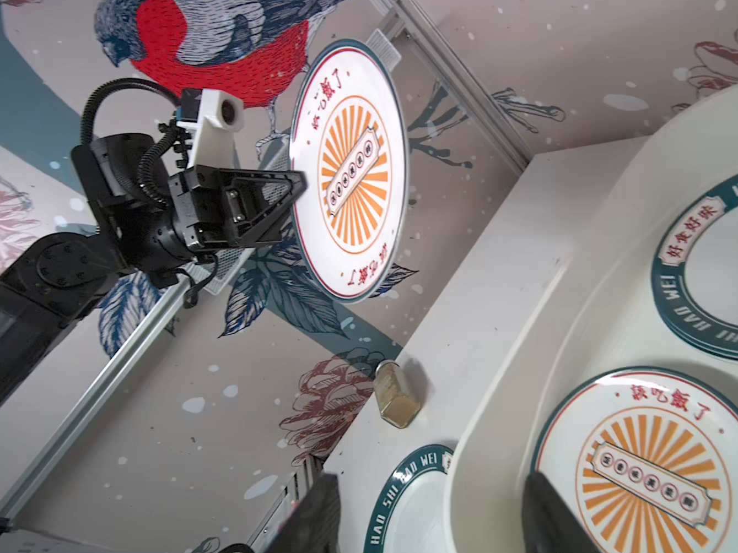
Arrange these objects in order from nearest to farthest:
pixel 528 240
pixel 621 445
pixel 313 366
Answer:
pixel 621 445 → pixel 528 240 → pixel 313 366

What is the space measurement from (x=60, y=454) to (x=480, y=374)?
2.124 feet

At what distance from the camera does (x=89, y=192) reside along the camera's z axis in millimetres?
394

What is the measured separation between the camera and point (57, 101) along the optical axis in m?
0.61

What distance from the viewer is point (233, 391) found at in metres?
0.73

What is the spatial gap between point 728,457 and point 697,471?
0.073 feet

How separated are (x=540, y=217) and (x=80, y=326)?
749mm

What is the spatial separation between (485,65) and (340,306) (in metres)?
0.50

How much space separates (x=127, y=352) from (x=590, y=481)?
0.66m

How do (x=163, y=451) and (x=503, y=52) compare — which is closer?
(x=503, y=52)

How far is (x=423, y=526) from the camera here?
0.43 meters

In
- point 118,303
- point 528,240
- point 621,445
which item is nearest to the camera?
point 621,445

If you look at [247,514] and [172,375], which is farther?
[247,514]

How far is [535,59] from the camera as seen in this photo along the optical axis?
550 mm

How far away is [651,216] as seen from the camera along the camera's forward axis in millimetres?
346

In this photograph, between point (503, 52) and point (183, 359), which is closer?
point (503, 52)

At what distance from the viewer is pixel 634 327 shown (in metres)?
0.34

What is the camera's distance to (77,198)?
2.071ft

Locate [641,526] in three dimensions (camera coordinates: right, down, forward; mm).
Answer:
(198, 170, 240)

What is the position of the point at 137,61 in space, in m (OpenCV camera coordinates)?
(-0.336, -0.299, 0.617)

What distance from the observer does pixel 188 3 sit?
2.024 ft

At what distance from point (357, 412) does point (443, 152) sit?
532mm

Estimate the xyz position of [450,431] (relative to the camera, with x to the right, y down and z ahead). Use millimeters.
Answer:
(111, 192, 482)
